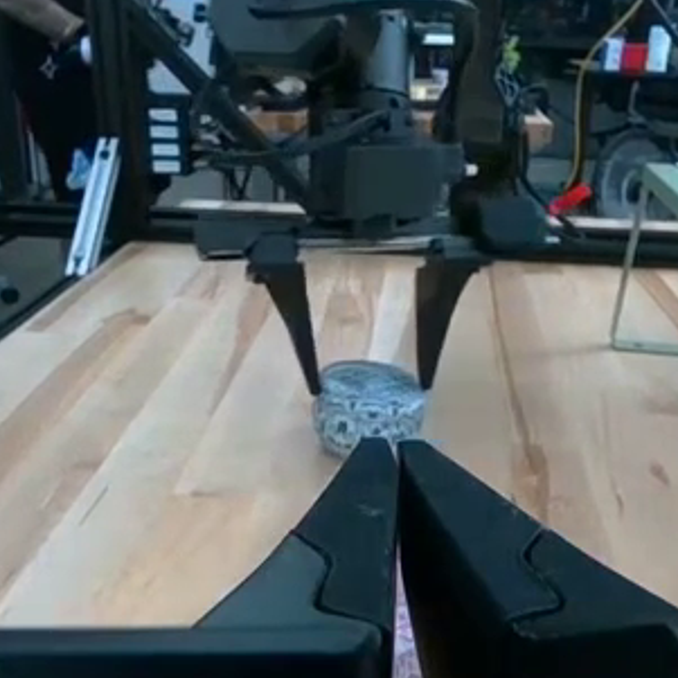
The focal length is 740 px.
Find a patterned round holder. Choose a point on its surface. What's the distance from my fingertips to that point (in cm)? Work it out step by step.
Where the fingertips would meet: pixel (411, 480), depth: about 10.9 cm
Patterned round holder: pixel (370, 404), depth: about 39.0 cm
Forward = object depth - fingertip depth = 39.0 - 10.9 = 28.1 cm
Right of the fingertips: about 0.6 cm
Down from the fingertips: about 0.8 cm
Straight-line distance = sqrt(forward^2 + right^2 + down^2) = sqrt(28.1^2 + 0.6^2 + 0.8^2) = 28.1 cm
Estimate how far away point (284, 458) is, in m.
0.408
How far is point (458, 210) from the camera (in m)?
0.381
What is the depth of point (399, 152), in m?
0.329
